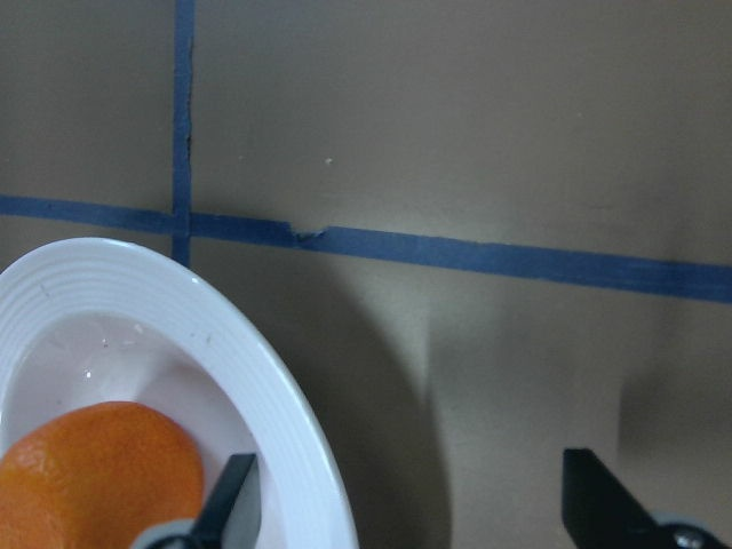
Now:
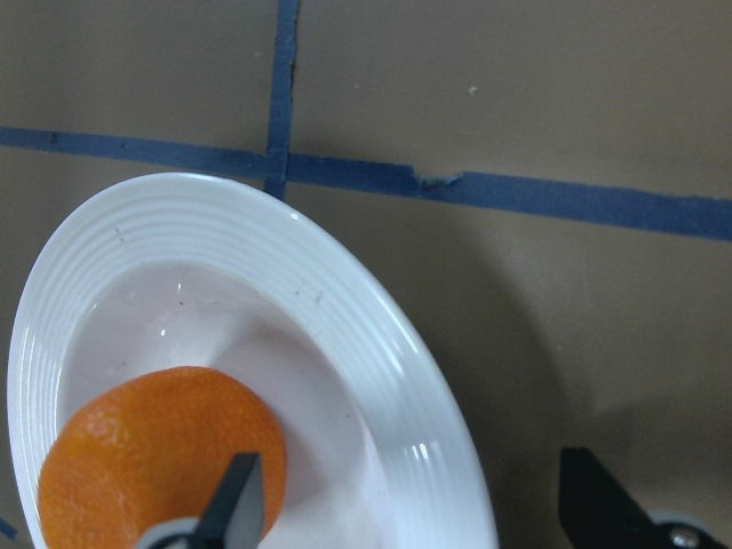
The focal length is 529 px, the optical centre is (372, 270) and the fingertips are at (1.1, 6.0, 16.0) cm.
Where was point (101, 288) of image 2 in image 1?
[32, 337]
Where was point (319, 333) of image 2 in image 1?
[212, 368]
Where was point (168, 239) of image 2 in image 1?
[87, 293]
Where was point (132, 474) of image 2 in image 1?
[56, 496]
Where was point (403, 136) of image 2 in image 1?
[279, 198]
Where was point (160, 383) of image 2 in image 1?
[83, 418]
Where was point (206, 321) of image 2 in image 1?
[129, 361]
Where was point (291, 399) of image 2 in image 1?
[204, 424]
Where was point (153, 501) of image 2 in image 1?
[76, 517]
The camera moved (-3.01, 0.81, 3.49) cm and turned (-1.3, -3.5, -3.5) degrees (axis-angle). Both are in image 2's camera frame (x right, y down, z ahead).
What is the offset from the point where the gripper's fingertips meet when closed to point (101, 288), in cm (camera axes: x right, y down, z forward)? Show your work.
Match in image 1: (32, 337)
Lens distortion: small
Corrected for the turn = (32, 337) rotated by (1.3, 3.5, 3.5) degrees = (74, 304)
Parallax in x = 74 − 101 = -27 px
Pixels from centre = 74 − 372 = -298 px
Depth = (focal length × move right − pixels from centre × move ahead) / parallax = (529 × (-3.01) − (-298) × 3.49) / (-27) = (-1592.29 − (-1040.02)) / (-27) = -552.27 / (-27) = 20.5 cm
Right of the camera = (x − centre x) × depth / focal length = (101 − 372) × 20.5 / 529 = -10.5 cm
Down from the camera = (y − centre y) × depth / focal length = (288 − 270) × 20.5 / 529 = 0.7 cm
From the fingertips = (right, down, depth) − fingertips = (-10.5, 0.7, 20.5) − (1.1, 6.0, 16.0) = (-11.6, -5.3, 4.5) cm
Is that point where the fingertips would close? no
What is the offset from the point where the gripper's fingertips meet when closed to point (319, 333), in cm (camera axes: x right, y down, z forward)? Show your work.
Match in image 1: (212, 368)
Lens distortion: small
Corrected for the turn = (212, 368) rotated by (1.3, 3.5, 3.5) degrees = (242, 345)
Parallax in x = 242 − 319 = -77 px
Pixels from centre = 242 − 372 = -130 px
Depth = (focal length × move right − pixels from centre × move ahead) / parallax = (529 × (-3.01) − (-130) × 3.49) / (-77) = (-1592.29 − (-453.7)) / (-77) = -1138.59 / (-77) = 14.8 cm
Right of the camera = (x − centre x) × depth / focal length = (319 − 372) × 14.8 / 529 = -1.5 cm
Down from the camera = (y − centre y) × depth / focal length = (333 − 270) × 14.8 / 529 = 1.8 cm
From the fingertips = (right, down, depth) − fingertips = (-1.5, 1.8, 14.8) − (1.1, 6.0, 16.0) = (-2.6, -4.2, -1.2) cm
Is that point where the fingertips would close? no
